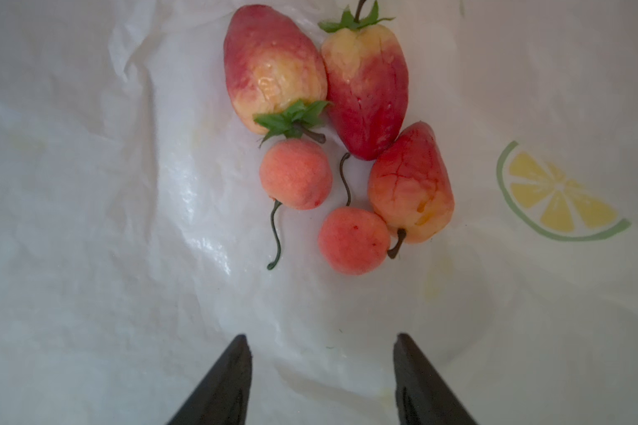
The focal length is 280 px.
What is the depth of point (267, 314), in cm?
16.3
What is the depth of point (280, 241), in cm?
17.1
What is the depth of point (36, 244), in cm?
13.3
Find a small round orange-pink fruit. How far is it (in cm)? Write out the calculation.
Position in the image: (353, 233)
Edge pixels: (320, 232), (387, 251)
Apparent span = √((387 - 320)² + (251 - 232)²) = 70 px
True span ≈ 3.8 cm
Distance from the camera = focal length × true span / apparent span = 280 × 3.8 / 70 = 15.2 cm
